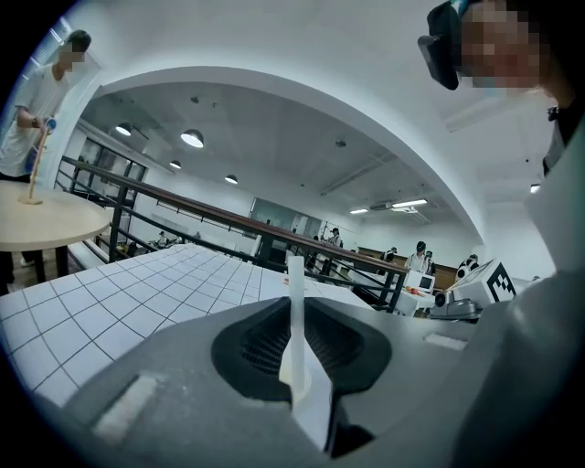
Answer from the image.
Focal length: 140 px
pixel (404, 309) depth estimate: 1.072 m.
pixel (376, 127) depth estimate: 0.974 m.
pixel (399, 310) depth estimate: 1.105 m.
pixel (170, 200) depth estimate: 0.704 m.
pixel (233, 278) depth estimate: 0.487 m.
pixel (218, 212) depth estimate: 0.772 m.
